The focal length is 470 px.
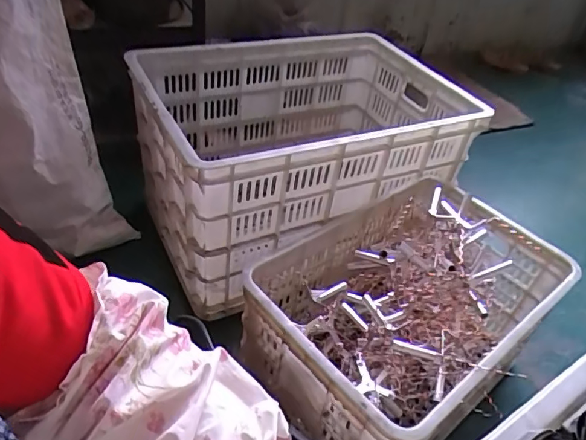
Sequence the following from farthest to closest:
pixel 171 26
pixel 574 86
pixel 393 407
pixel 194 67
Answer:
pixel 574 86
pixel 171 26
pixel 194 67
pixel 393 407

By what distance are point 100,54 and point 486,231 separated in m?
1.048

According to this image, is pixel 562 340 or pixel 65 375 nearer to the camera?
pixel 65 375

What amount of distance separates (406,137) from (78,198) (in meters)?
0.640

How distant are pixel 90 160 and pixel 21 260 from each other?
2.406 ft

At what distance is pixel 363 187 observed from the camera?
37.40 inches

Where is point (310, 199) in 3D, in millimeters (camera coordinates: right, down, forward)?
(33, -39, 879)

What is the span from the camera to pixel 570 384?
0.516m

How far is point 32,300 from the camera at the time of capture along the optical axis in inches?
10.75

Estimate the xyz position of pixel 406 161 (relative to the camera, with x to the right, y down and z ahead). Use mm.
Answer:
(236, -123, 981)

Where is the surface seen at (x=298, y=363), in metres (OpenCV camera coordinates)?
(0.008, 0.214, 0.704)

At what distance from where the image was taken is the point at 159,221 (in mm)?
1096

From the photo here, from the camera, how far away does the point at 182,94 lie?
1058 millimetres

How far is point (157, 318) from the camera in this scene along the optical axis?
13.30 inches

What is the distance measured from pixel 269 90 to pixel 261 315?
61.8 cm

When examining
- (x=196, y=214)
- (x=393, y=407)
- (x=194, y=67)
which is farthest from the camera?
(x=194, y=67)

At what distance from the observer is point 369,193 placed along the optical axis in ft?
3.177

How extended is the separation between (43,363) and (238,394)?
128 millimetres

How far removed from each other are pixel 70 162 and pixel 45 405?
0.678m

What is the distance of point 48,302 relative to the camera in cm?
28.2

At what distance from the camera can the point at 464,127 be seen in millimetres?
975

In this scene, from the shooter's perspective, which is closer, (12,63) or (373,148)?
(12,63)

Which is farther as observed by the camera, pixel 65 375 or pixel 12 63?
pixel 12 63
